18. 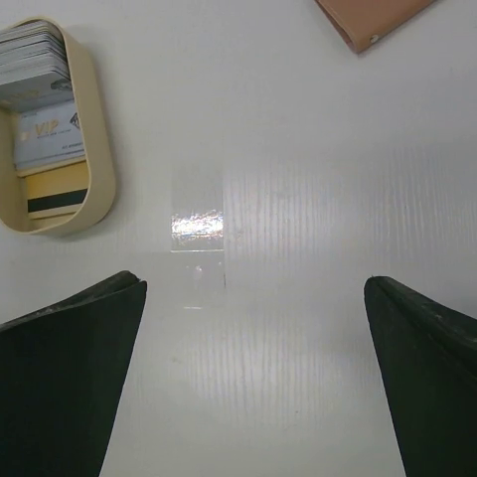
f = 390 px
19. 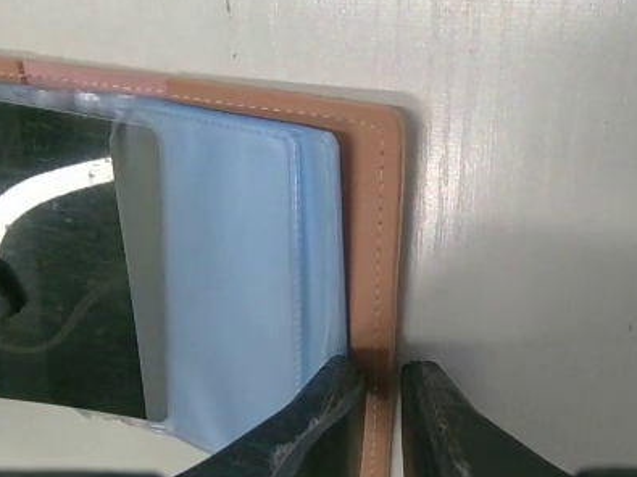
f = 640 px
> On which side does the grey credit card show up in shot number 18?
left
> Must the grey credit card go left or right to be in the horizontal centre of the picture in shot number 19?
right
